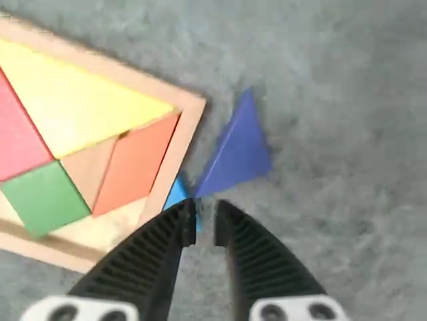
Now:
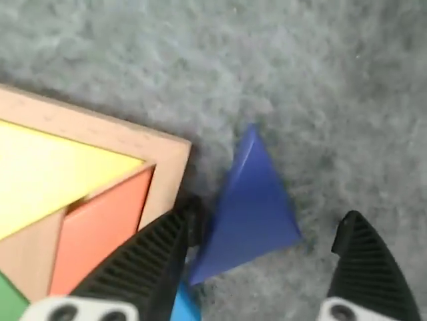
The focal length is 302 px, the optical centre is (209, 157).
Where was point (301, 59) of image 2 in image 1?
[280, 50]
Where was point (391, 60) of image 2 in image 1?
[337, 55]
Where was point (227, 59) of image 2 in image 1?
[232, 45]
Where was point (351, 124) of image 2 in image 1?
[310, 96]
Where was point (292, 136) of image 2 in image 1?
[271, 101]
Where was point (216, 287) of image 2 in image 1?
[211, 206]
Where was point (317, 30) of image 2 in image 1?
[291, 32]
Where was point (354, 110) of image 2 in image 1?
[312, 86]
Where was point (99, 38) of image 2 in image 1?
[151, 25]
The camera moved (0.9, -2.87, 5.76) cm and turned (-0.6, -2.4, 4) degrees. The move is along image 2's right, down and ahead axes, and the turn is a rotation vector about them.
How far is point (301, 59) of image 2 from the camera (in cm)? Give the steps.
Match in image 1: (280, 50)
Lens distortion: small
Without the rotation = (280, 50) rotated by (0.6, 2.4, -4) degrees = (286, 40)
Shift in y = 40 - 59 = -19 px
Pixels from centre = 40 - 157 = -117 px
Depth = (focal length * move down - pixels from centre * move ahead) / shift = (302 * (-2.87) - (-117) * 5.76) / (-19) = (-866.74 - (-673.92)) / (-19) = -192.82 / (-19) = 10.1 cm
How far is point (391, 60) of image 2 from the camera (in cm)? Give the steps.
Match in image 1: (337, 55)
Lens distortion: small
Without the rotation = (337, 55) rotated by (0.6, 2.4, -4) degrees = (345, 40)
Shift in x = 345 - 391 = -46 px
Pixels from centre = 345 - 209 = 136 px
Depth = (focal length * move right - pixels from centre * move ahead) / shift = (302 * 0.9 - 136 * 5.76) / (-46) = (271.8 - 783.36) / (-46) = -511.56 / (-46) = 11.1 cm
